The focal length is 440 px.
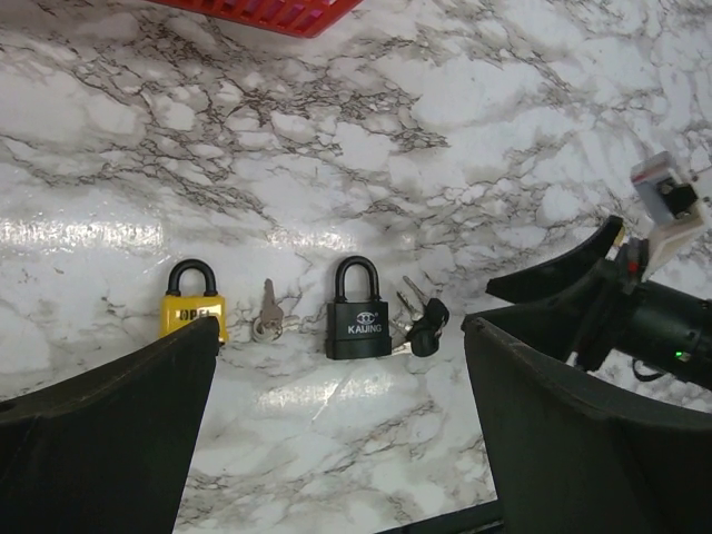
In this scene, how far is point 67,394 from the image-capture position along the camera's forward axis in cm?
8.3

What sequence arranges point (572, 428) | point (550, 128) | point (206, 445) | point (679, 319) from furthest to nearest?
point (550, 128) > point (206, 445) > point (679, 319) > point (572, 428)

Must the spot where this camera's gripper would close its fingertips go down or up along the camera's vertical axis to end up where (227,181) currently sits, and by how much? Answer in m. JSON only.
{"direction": "up", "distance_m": 0.091}

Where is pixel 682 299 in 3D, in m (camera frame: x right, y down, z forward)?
(0.221, 0.019, 0.295)

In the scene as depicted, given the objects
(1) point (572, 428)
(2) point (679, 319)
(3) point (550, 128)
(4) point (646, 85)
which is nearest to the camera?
(1) point (572, 428)

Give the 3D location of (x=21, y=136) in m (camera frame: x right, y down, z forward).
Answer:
(-0.224, -0.090, 0.286)

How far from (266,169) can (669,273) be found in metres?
0.594

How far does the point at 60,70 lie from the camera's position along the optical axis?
11.63 inches

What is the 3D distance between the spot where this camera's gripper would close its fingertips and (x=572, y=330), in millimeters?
213

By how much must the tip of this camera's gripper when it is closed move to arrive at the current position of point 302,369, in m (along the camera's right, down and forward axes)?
(-0.042, 0.065, 0.224)

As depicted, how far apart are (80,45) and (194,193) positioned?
0.404 feet

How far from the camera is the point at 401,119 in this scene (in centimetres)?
41.9

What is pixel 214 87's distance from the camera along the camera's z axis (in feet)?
1.119

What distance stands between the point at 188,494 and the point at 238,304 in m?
0.150

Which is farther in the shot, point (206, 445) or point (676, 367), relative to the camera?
point (206, 445)

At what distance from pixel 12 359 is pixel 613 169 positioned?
0.658 meters

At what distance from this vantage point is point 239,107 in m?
0.350

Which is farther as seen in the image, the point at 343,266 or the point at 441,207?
the point at 441,207

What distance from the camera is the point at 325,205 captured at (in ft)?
1.259

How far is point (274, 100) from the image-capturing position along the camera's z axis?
0.363 meters

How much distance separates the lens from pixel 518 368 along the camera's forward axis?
0.328 ft

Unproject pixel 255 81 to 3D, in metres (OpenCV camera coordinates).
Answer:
(-0.085, -0.156, 0.356)

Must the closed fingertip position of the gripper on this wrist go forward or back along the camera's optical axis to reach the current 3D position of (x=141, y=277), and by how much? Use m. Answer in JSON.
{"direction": "forward", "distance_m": 0.169}

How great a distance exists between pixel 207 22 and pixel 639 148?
56.4 centimetres

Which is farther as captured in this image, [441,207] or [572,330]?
[441,207]

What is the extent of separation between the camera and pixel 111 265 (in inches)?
12.17
